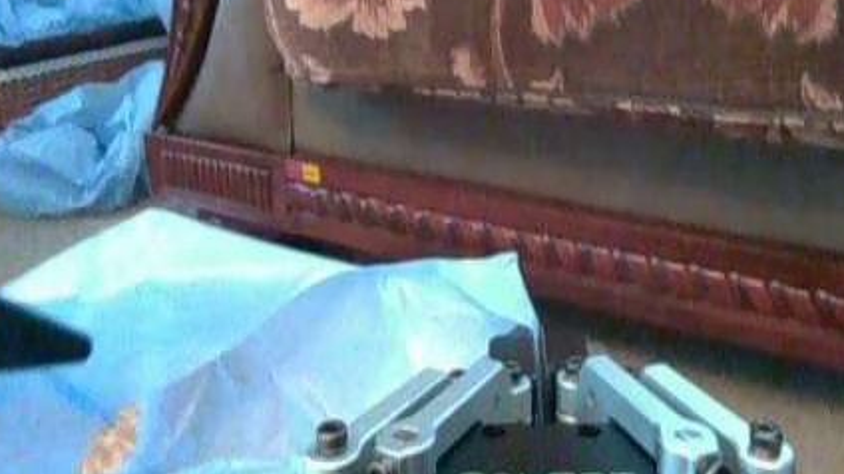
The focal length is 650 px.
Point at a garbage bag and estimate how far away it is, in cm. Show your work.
Position in the image: (68, 158)
Opposite edges: (64, 93), (105, 210)
Size in the image = sqrt((105 - 64)^2 + (210 - 93)^2) = 124 px
Real size: about 21.2 cm
Depth = focal length * real size / size in the image = 650 * 21.2 / 124 = 111.1 cm
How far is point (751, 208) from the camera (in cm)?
63.9
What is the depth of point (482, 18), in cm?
62.1
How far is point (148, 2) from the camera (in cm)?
136.0
